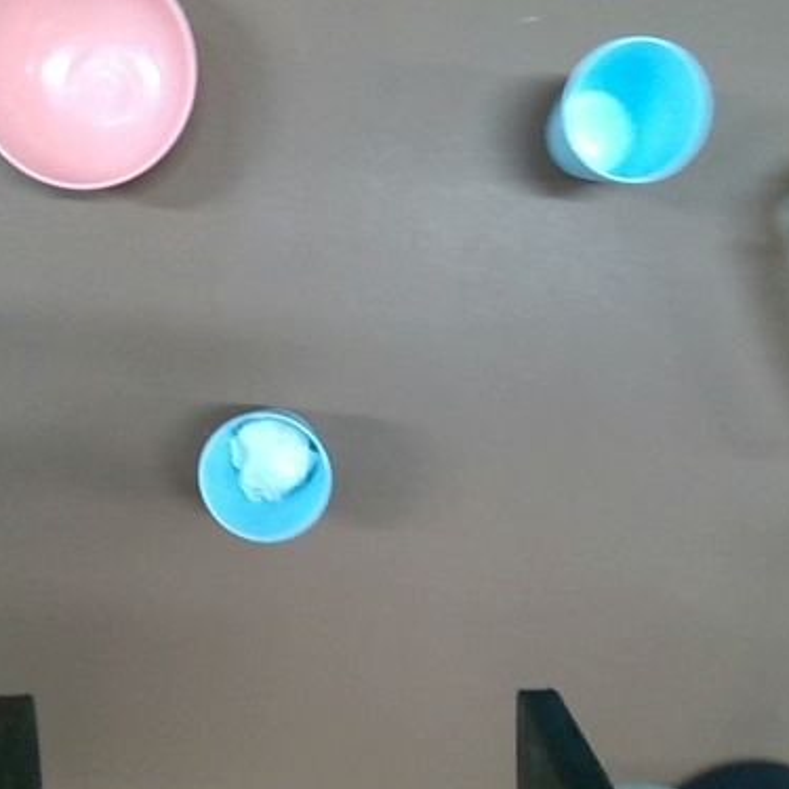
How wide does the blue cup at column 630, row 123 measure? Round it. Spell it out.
Eight centimetres.
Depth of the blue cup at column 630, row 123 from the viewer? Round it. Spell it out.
Fifty-one centimetres.
